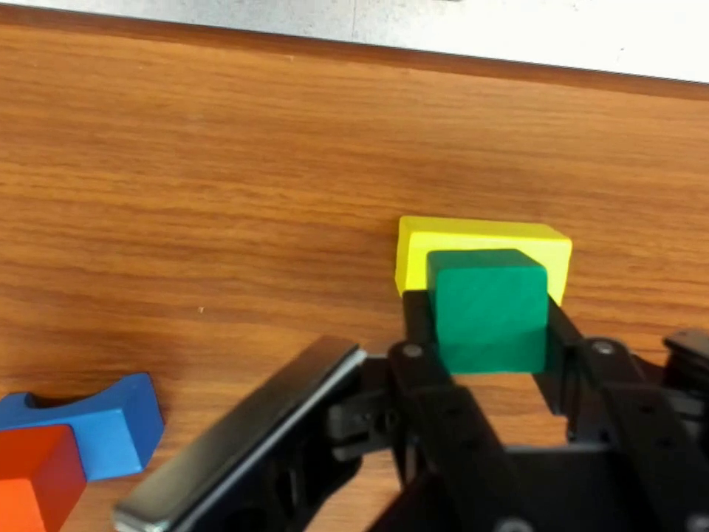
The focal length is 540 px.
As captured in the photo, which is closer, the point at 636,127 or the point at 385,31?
the point at 636,127

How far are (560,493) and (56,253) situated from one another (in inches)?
8.64

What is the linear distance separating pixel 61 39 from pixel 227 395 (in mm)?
160

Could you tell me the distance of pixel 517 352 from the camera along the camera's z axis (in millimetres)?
150

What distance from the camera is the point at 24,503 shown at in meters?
0.190

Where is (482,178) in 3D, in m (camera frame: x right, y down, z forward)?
(0.056, -0.038, 0.231)

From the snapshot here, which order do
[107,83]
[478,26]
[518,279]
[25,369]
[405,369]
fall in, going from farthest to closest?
[478,26]
[25,369]
[107,83]
[518,279]
[405,369]

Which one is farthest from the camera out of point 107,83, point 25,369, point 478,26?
point 478,26

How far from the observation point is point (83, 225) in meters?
0.231

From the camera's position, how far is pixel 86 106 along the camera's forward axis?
0.217m

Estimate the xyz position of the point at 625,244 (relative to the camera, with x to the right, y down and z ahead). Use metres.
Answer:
(0.126, -0.010, 0.244)

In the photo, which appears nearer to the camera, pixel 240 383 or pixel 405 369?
pixel 405 369

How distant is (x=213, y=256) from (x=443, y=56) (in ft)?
0.422

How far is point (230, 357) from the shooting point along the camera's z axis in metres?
0.252

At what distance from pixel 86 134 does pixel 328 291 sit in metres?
0.115

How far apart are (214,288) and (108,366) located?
60 millimetres

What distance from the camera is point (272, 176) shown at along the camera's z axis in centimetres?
22.7

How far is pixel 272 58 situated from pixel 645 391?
17.6 cm

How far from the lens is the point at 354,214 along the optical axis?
233 mm

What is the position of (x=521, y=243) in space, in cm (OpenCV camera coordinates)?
(6.4, -0.9, 20.3)

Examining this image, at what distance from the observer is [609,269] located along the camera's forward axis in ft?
0.809

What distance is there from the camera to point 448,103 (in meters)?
0.220
